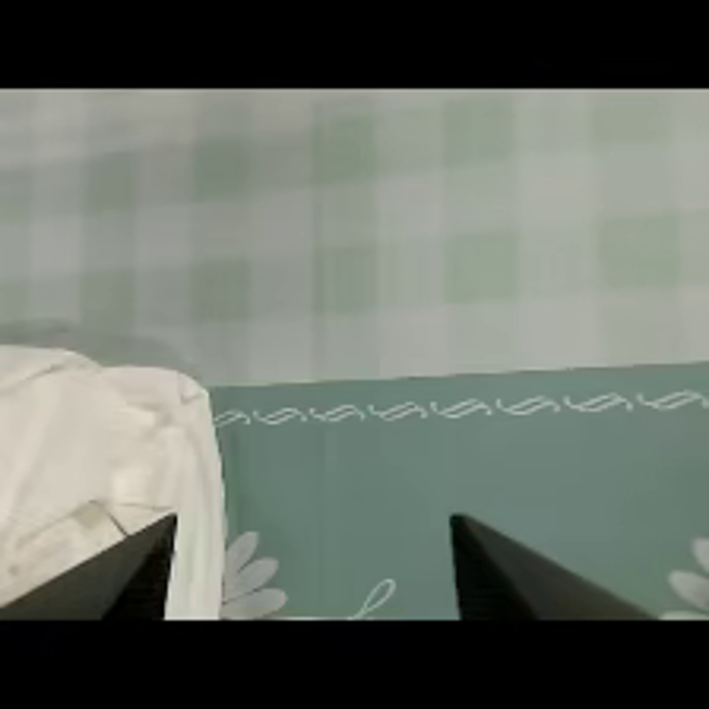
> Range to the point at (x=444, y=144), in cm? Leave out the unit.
42.9
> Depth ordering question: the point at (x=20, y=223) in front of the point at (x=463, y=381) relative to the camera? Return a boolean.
false
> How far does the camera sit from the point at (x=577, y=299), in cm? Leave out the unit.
39.8
